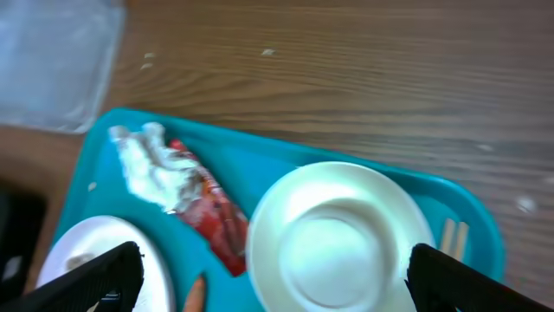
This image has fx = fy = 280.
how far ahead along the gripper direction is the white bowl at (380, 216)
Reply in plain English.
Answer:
The gripper's remaining advance to be level with the white bowl at (380, 216) is 7.3 cm.
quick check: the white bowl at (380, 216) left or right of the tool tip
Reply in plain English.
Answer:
To line up with the white bowl at (380, 216), the gripper must shift right.
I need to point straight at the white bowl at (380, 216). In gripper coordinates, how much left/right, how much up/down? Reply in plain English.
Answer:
The alignment correction needed for the white bowl at (380, 216) in the gripper's own frame is 6.6 cm right and 3.7 cm down.
